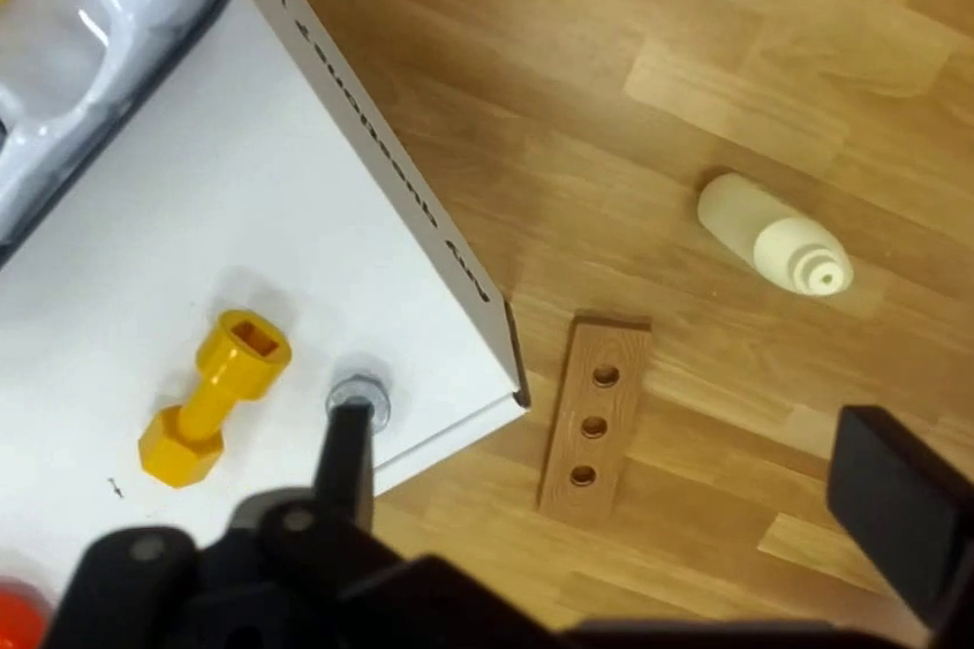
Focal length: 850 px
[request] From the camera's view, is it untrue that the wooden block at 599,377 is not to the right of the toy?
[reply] yes
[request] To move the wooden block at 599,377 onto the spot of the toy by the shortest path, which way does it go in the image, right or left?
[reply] left
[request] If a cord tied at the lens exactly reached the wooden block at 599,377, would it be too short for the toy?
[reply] no
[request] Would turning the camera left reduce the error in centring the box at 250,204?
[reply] yes
